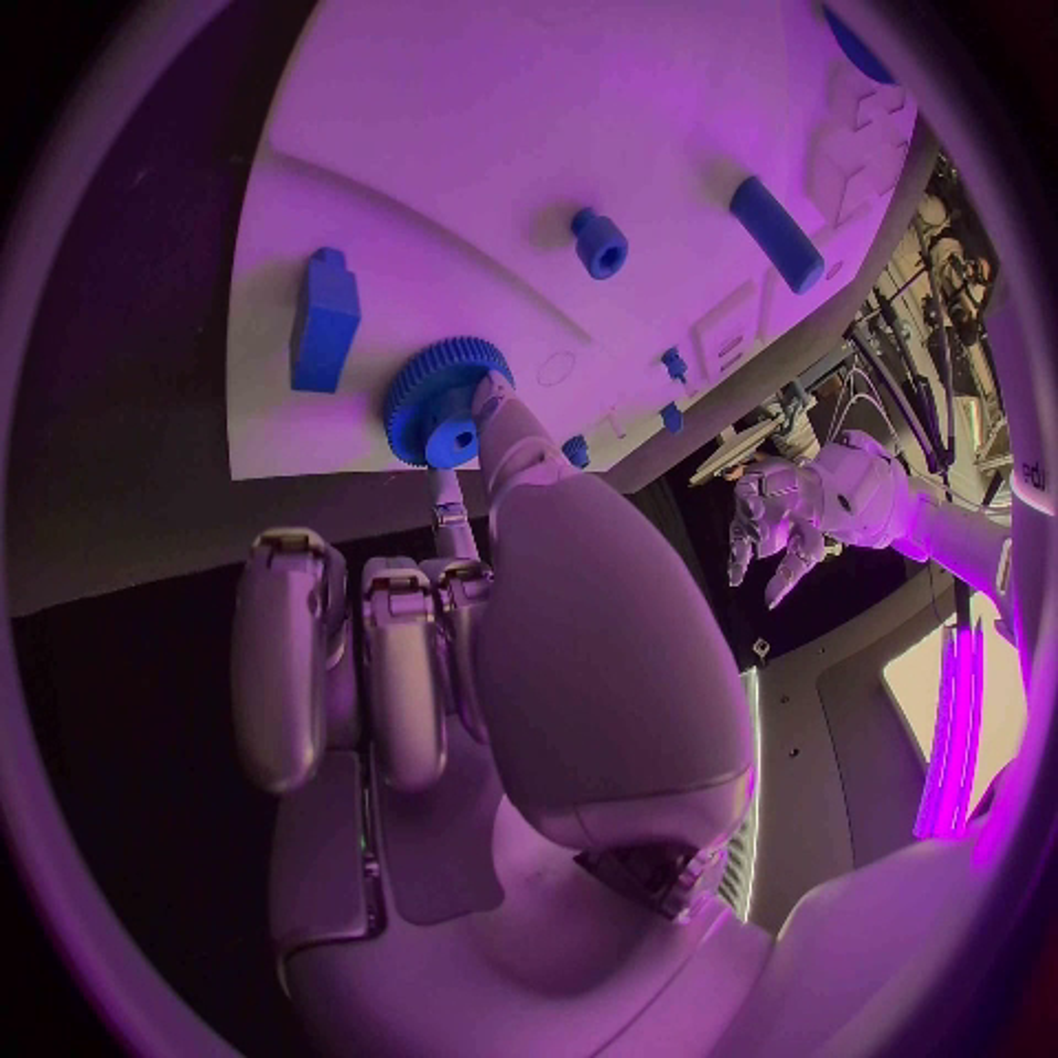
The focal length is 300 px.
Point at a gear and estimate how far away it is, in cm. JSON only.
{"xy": [441, 402], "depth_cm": 10.9}
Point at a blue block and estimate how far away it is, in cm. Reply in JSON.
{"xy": [327, 320], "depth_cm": 5.0}
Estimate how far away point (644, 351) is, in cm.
16.8
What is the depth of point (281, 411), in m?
0.087
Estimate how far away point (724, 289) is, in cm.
13.3
